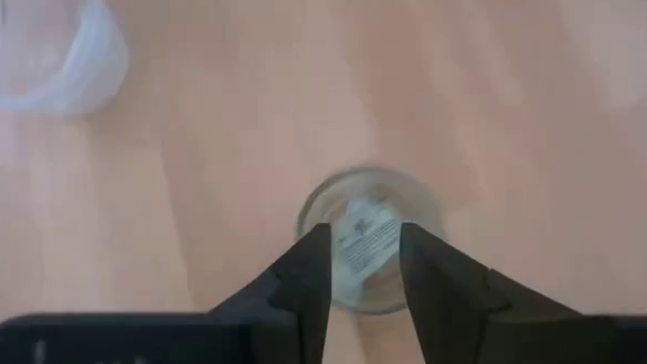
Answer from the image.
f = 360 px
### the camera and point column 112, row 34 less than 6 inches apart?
no

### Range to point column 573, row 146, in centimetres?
around 21.8 centimetres

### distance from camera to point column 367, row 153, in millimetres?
around 230 millimetres

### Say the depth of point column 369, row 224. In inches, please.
around 8.1 inches

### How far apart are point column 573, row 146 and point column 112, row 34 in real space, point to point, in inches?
around 11.7 inches

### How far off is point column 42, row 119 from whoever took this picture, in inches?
around 10.1 inches

